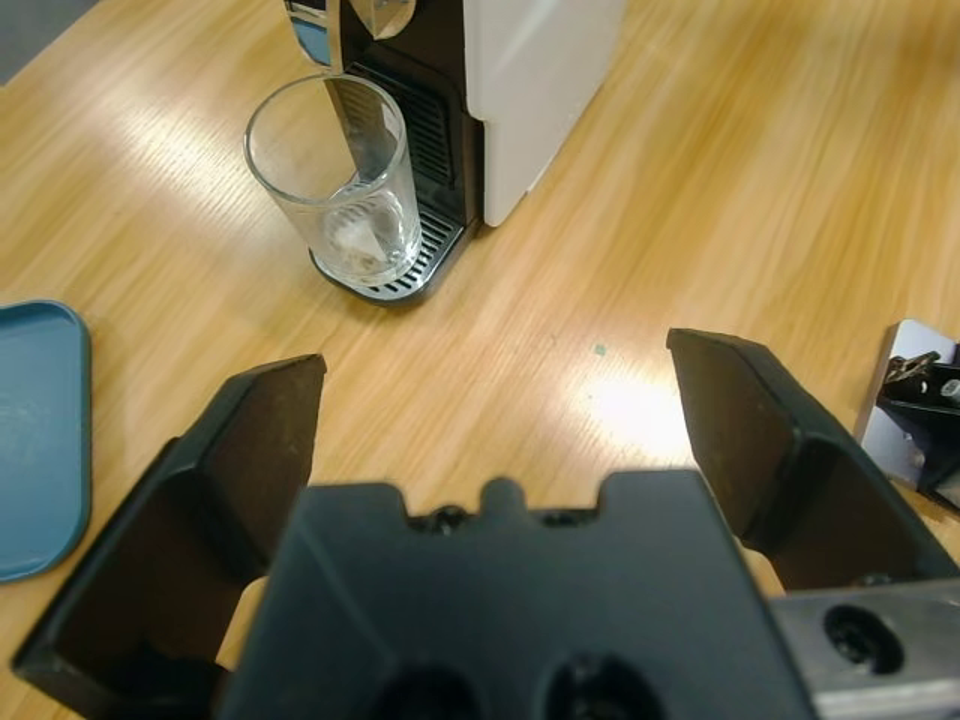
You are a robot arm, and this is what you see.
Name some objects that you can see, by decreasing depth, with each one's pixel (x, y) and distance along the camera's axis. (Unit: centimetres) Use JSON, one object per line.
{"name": "blue tray", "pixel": [44, 345], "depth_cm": 27.9}
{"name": "clear glass cup", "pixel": [332, 152], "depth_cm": 25.9}
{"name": "coffee machine", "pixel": [488, 93], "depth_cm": 20.0}

